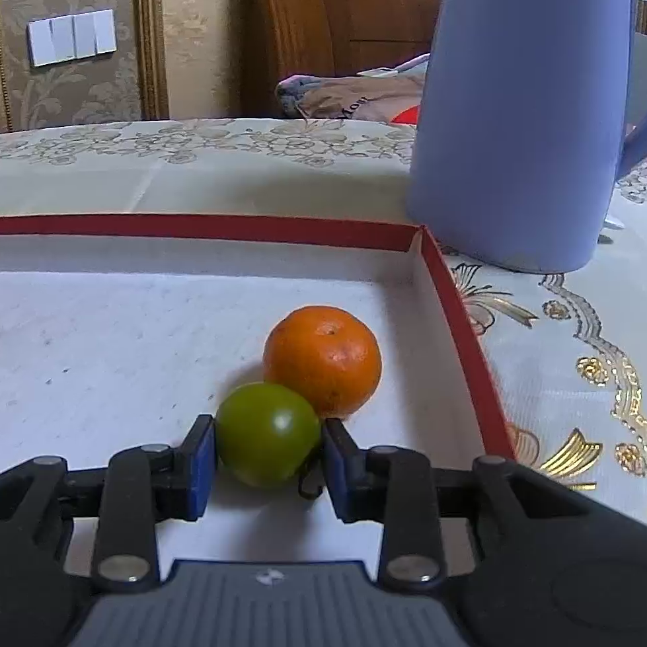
Query: Width of the green fruit please. A rough figure will do.
Result: roughly 3 centimetres
Query: Which is further into the scene, the green fruit or the blue kettle?
Result: the blue kettle
